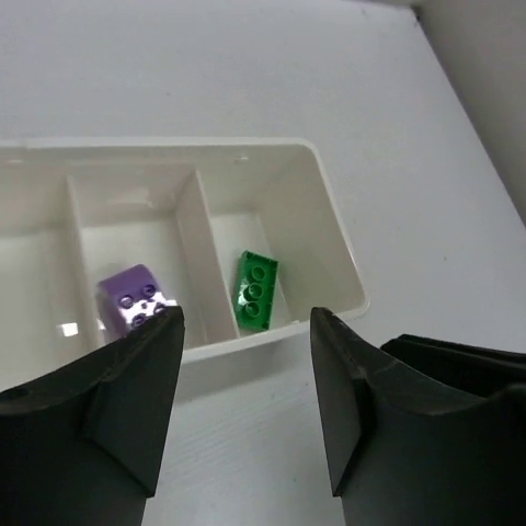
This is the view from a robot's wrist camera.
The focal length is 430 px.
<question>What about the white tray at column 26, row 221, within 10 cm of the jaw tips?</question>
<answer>No</answer>
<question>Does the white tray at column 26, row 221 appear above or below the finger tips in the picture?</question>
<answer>Above</answer>
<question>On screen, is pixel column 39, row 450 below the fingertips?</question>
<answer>Yes</answer>
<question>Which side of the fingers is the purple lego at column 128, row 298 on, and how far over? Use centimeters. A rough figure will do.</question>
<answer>9 cm left</answer>
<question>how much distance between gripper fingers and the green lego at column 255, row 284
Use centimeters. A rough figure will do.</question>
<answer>20 cm</answer>
